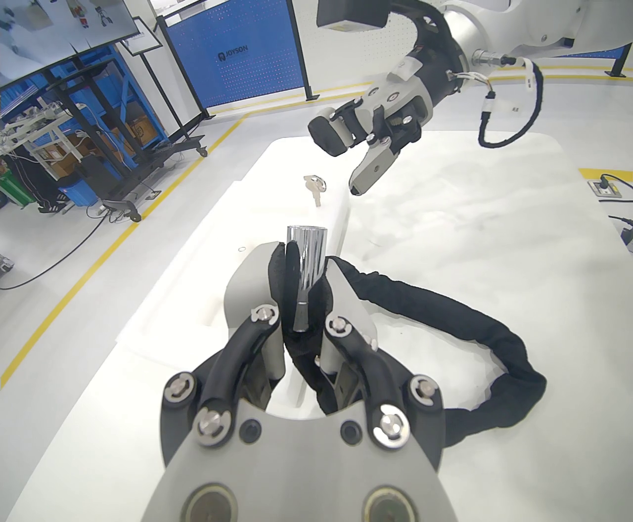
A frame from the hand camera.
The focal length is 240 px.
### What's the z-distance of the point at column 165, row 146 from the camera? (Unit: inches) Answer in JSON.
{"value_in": 92.1}

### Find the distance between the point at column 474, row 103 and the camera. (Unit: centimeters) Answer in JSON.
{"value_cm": 183.8}

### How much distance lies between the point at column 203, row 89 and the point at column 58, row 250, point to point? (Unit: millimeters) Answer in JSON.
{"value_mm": 2538}

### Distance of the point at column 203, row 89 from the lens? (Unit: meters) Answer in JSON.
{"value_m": 2.952}

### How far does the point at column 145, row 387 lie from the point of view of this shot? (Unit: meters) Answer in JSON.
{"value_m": 0.250}

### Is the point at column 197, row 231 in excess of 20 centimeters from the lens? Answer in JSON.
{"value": true}

